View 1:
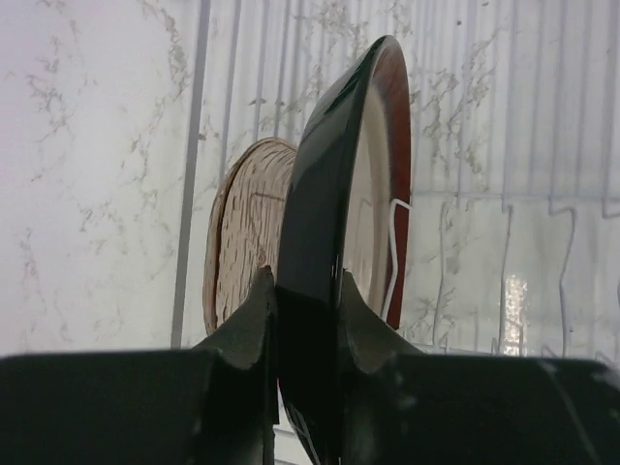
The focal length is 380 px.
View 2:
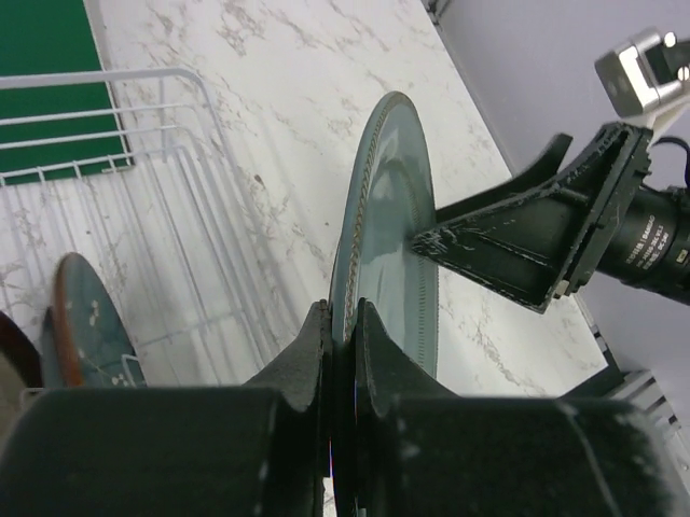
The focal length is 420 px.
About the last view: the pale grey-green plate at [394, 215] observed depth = 8.9 in
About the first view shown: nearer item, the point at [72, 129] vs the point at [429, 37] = The point at [429, 37]
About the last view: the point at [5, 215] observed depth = 15.1 in
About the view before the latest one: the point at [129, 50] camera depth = 14.5 in
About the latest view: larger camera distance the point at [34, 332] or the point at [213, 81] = The point at [213, 81]
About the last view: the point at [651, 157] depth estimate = 22.3 in
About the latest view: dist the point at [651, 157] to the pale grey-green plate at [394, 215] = 20.7 in
